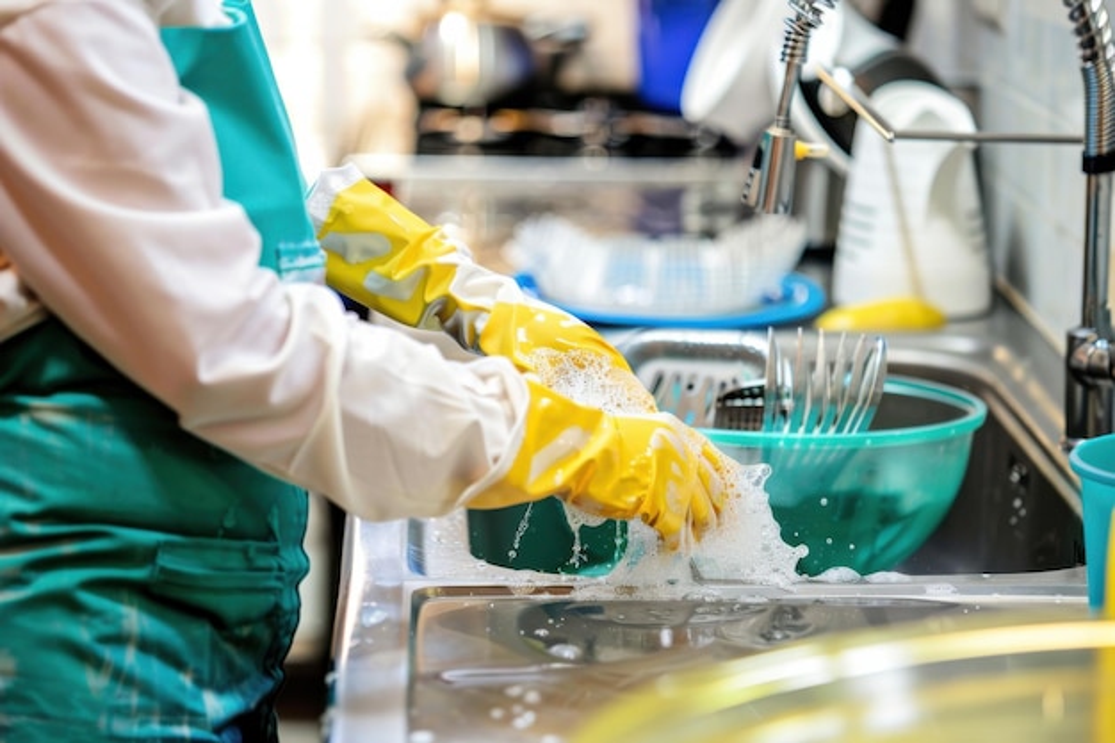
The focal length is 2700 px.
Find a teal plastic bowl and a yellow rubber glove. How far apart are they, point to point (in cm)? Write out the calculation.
Teal plastic bowl: at (868, 476), depth ≈ 183.7 cm
Yellow rubber glove: at (444, 284), depth ≈ 180.4 cm
Offset across the image ≈ 31.5 cm
Depth offset = 183.7 − 180.4 = 3.3 cm
Straight-line distance = √(offset across the image² + depth offset²) = √(31.5² + 3.3²) = 31.7 cm
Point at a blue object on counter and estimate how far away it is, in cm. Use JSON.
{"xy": [763, 316], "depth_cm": 234.7}
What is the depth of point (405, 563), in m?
1.747
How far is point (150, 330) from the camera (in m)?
1.503
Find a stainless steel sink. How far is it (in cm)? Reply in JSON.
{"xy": [1001, 462], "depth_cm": 208.1}
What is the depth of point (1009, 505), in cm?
205.1
